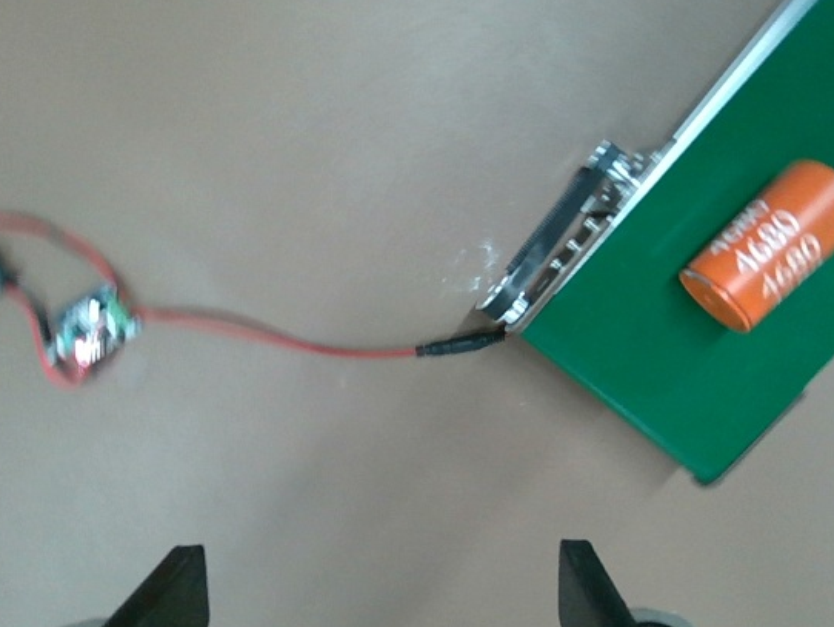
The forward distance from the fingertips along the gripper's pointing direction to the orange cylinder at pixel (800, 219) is 0.145m.
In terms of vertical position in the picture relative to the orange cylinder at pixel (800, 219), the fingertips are further down.
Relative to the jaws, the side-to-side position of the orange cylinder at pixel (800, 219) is 0.200m to the right.
